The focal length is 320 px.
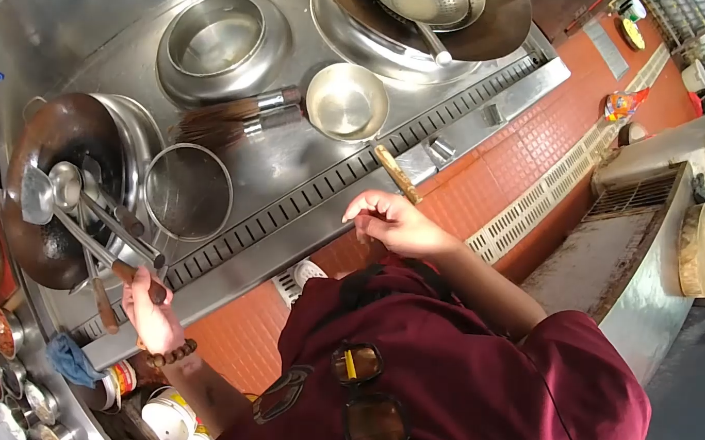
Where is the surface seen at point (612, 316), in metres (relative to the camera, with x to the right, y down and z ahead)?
(0.787, 0.320, 0.687)

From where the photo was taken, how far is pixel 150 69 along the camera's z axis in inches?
26.32

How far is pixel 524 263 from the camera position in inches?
58.22

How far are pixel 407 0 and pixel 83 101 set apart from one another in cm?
91.0

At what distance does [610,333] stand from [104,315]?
121.8 centimetres

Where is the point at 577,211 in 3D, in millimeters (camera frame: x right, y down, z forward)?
(1351, -12, 1555)

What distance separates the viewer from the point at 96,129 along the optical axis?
0.596 meters

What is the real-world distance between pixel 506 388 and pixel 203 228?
0.662 metres

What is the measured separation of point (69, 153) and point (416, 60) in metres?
0.971

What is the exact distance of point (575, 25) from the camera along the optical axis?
4.510 ft

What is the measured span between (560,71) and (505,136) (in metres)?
0.835

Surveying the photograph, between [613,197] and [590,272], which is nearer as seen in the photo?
[590,272]

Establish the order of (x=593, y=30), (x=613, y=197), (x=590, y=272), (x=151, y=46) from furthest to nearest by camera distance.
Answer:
(x=593, y=30)
(x=613, y=197)
(x=590, y=272)
(x=151, y=46)

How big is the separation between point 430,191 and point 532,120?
2.845 ft

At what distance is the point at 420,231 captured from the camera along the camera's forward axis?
0.401 m

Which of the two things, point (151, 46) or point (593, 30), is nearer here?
point (151, 46)

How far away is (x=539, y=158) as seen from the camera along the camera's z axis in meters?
1.639

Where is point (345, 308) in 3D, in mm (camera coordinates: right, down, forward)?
(-9, 122, 424)

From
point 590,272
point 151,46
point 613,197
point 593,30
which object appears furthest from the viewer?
point 593,30

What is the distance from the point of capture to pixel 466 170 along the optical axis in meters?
1.525

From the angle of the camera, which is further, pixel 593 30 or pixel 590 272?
pixel 593 30

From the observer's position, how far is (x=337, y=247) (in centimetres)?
149.1

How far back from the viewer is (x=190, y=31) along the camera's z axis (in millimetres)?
641
